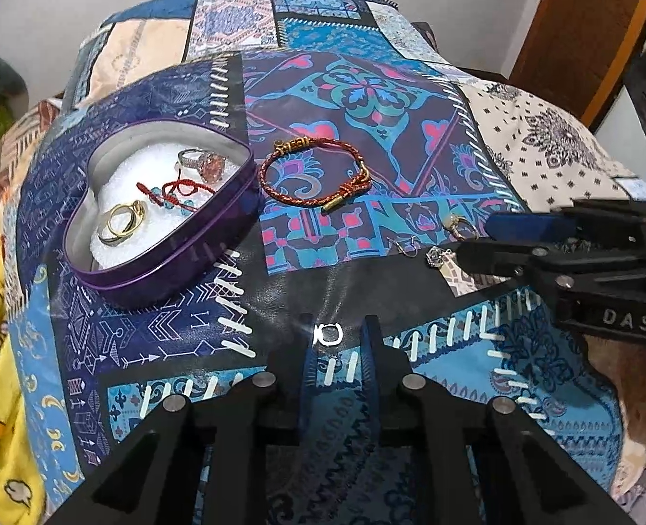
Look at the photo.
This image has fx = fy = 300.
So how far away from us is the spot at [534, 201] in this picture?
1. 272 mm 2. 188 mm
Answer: 2.
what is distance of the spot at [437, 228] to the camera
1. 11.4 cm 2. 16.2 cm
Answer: 2.
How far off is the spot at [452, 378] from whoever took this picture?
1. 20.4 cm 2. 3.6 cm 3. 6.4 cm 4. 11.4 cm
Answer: 4.
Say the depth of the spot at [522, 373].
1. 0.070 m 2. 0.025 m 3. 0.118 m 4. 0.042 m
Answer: 3.
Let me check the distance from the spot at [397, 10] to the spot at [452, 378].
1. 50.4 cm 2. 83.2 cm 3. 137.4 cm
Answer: 2.
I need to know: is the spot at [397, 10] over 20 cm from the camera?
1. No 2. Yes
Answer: 2.
